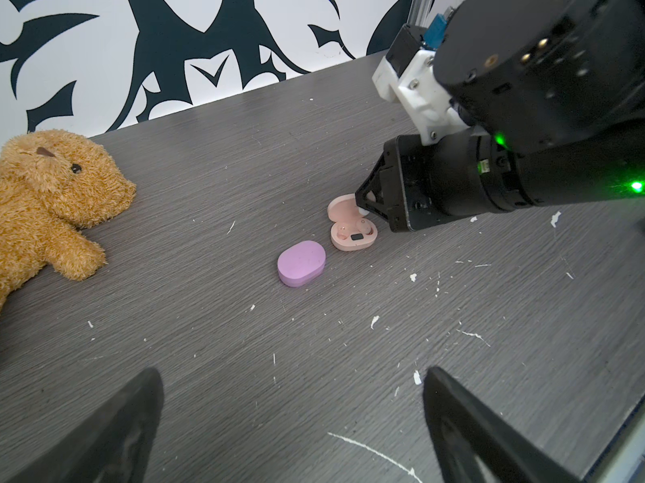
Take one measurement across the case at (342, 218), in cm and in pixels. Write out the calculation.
Physical size ≈ 6.8 cm
Opposite edges: (331, 201), (363, 248)
Apparent size = √((363 − 331)² + (248 − 201)²) = 57 px
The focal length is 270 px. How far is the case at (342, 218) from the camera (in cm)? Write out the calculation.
Distance from the camera = focal length × physical size / apparent size = 270 × 6.8 / 57 = 32.2 cm
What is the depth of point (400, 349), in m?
0.277
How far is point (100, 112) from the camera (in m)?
0.534
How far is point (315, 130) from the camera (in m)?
0.522
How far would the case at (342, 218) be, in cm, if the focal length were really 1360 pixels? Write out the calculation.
Distance from the camera = focal length × physical size / apparent size = 1360 × 6.8 / 57 = 162.2 cm
